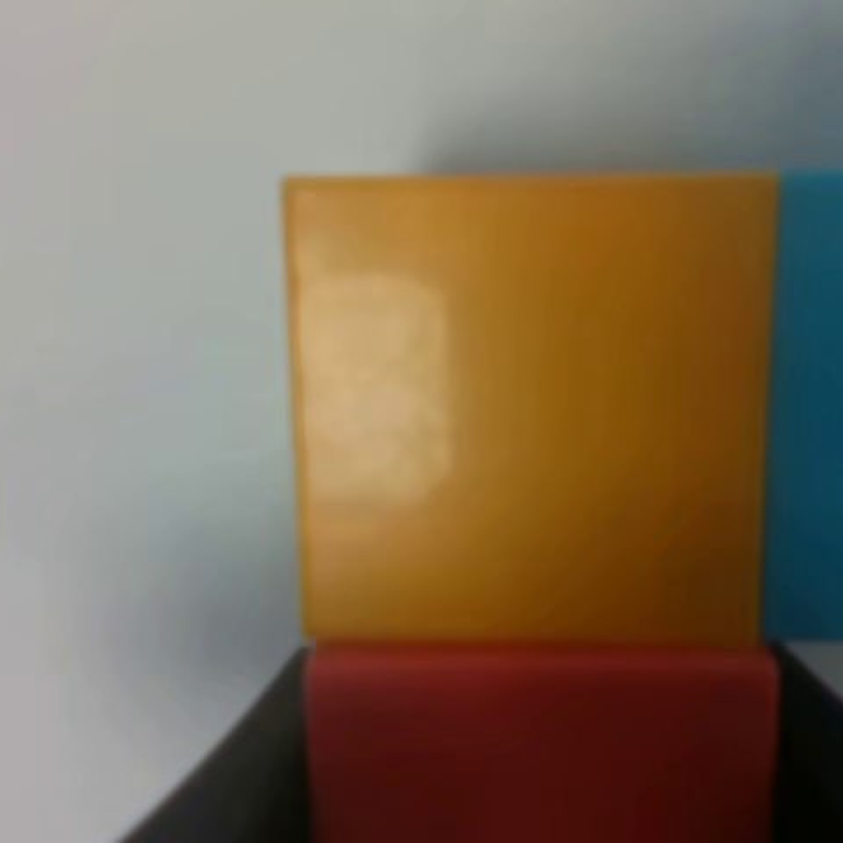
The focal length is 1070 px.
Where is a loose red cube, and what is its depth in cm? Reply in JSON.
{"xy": [541, 740], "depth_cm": 11.0}
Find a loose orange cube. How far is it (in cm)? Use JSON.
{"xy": [529, 413], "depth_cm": 10.8}
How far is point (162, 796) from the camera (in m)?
0.087
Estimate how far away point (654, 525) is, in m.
0.110
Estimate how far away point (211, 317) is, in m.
0.162
